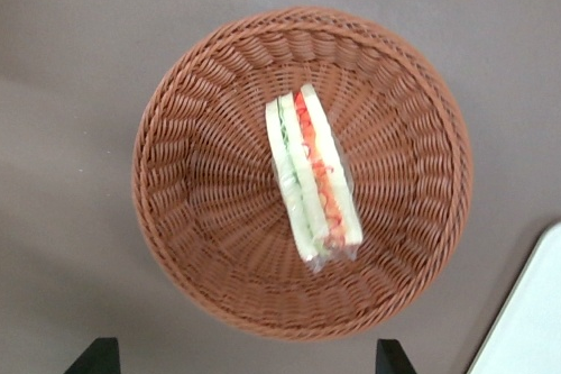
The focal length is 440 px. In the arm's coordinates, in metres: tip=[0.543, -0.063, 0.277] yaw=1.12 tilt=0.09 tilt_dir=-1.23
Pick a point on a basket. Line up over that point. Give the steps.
Basket: at (178, 155)
Going straight down, the gripper lands at: (285, 199)
Gap right in the picture ≈ -0.099 m
Gap up in the picture ≈ 0.042 m
Picture right, in the arm's axes = (cos(yaw), sin(yaw)) = (cos(1.12), sin(1.12)) = (0.436, 0.900)
Picture up, in the arm's axes = (-sin(yaw), cos(yaw)) = (-0.900, 0.436)
Move = gap right · picture right + gap up · picture up = -0.099 · (0.436, 0.900) + 0.042 · (-0.900, 0.436) = (-0.081, -0.071) m
Goal = tip + move = (0.543, -0.063) + (-0.081, -0.071) = (0.462, -0.134) m
Length of the move = √((-0.081)² + (-0.071)²) = 0.108 m
Already lined up (within 0.02 m)? 0.108 ≥ 0.02, so no
